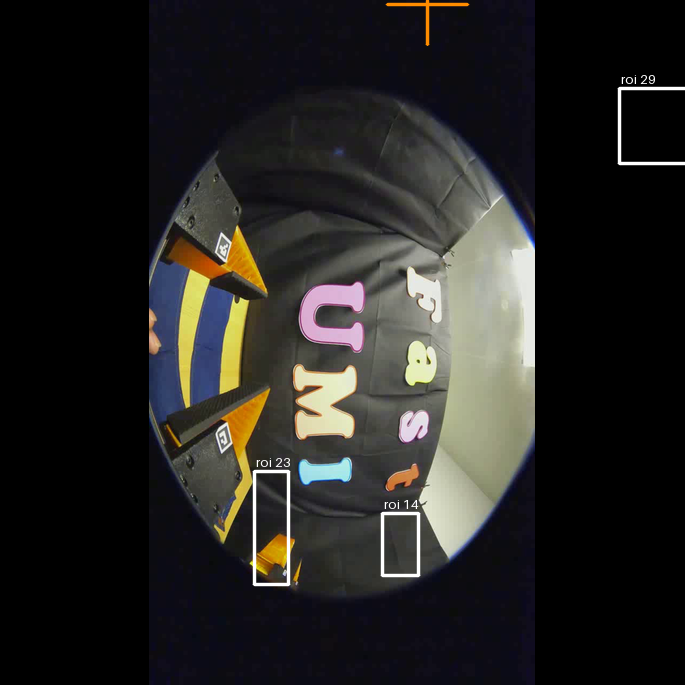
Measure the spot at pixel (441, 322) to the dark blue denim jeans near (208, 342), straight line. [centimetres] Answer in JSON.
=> {"answer_cm": 133.7}
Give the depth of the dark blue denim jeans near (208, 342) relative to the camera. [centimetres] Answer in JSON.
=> {"answer_cm": 40.4}
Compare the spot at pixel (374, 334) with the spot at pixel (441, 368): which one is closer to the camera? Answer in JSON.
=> {"answer": "spot at pixel (374, 334)"}
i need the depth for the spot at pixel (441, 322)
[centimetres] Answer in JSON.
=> {"answer_cm": 91.3}
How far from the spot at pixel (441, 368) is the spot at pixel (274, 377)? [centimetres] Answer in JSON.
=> {"answer_cm": 106.8}
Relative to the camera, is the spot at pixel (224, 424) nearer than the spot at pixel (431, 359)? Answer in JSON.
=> {"answer": true}
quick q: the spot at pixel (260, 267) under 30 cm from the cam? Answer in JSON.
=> {"answer": false}
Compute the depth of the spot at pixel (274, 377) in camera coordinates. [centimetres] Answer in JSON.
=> {"answer_cm": 66.9}
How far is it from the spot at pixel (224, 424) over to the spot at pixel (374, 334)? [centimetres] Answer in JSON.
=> {"answer_cm": 75.2}
